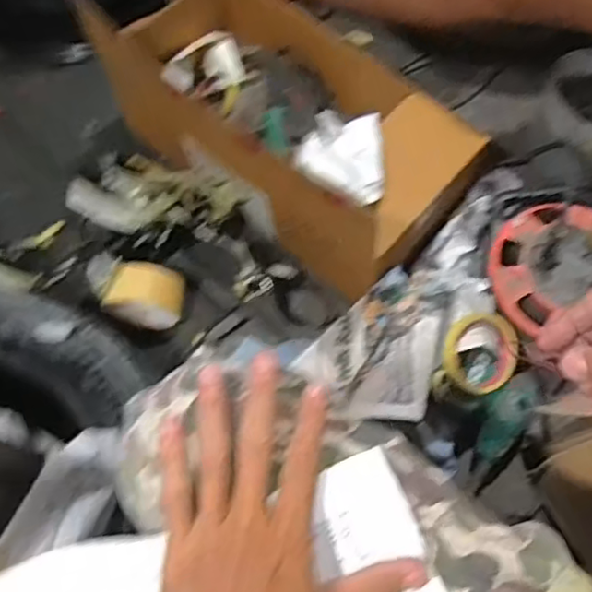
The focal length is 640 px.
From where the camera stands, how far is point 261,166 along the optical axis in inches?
28.29

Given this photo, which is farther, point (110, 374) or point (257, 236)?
point (257, 236)

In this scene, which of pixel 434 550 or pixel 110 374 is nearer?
pixel 434 550

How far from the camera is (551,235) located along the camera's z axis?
77.5 cm

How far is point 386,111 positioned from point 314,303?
273mm

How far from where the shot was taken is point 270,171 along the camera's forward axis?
715 millimetres

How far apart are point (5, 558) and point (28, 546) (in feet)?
0.058

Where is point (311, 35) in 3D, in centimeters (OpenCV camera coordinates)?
(2.2, -35.6, 87.7)

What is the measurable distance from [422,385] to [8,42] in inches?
33.23

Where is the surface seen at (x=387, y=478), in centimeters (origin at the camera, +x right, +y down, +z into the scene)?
(5.4, 10.7, 37.3)

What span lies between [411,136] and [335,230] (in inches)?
7.46

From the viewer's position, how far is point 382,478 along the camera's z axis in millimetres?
373

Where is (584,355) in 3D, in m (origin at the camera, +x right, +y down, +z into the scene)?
(0.179, 0.037, 0.385)

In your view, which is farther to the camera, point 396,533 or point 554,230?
point 554,230

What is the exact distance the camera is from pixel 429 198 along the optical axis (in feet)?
2.515

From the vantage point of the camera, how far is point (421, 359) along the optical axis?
71.2cm

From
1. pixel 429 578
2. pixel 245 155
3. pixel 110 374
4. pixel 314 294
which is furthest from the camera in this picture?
pixel 314 294

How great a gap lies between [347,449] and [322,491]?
0.105ft

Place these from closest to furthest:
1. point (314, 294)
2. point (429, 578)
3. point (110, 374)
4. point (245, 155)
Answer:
point (429, 578) → point (110, 374) → point (245, 155) → point (314, 294)

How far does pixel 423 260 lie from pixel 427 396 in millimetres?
241

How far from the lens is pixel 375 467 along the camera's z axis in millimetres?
375

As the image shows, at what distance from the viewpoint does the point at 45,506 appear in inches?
17.18

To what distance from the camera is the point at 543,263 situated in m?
0.779
